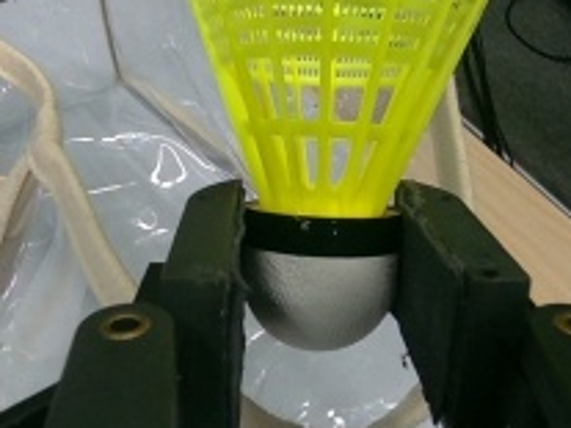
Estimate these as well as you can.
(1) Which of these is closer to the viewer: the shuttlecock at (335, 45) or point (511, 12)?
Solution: shuttlecock at (335, 45)
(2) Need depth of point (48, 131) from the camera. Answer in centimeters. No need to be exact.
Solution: 14
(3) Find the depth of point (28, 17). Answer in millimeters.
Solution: 407
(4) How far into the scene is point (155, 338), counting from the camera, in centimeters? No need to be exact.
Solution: 7
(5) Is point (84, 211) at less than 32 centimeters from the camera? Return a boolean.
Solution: True
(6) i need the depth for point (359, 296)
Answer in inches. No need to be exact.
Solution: 3
